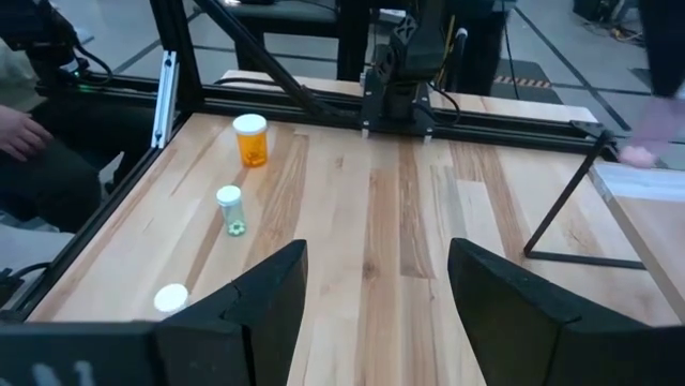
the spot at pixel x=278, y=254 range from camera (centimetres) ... 9.2
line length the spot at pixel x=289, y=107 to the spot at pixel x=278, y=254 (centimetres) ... 55.7
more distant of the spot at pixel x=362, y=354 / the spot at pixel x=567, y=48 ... spot at pixel x=567, y=48
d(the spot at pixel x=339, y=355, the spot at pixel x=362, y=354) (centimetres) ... 2.2
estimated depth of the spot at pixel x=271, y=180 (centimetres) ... 50.0
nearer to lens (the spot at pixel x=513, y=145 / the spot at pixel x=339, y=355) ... spot at pixel x=339, y=355
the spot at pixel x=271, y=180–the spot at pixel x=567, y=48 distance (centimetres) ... 394.9
